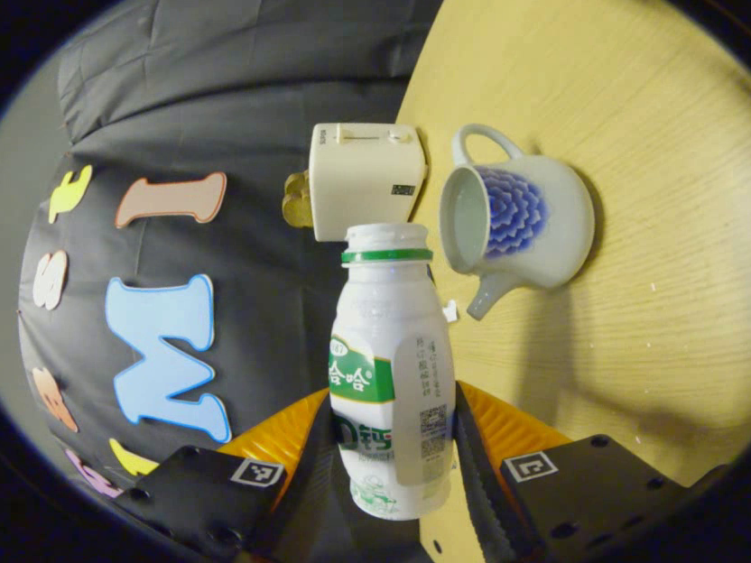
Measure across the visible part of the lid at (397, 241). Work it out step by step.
Actual size ~ 3.1 cm
Edges: (348, 243), (425, 241)
Size in the image = sqrt((425 - 348)**2 + (243 - 241)**2) = 77 px
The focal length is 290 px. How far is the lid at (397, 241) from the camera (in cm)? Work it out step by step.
Distance = focal length * actual size / size in the image = 290 * 3.1 / 77 = 11.7 cm
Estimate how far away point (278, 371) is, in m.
0.477
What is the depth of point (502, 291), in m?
0.146
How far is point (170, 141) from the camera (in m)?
0.632
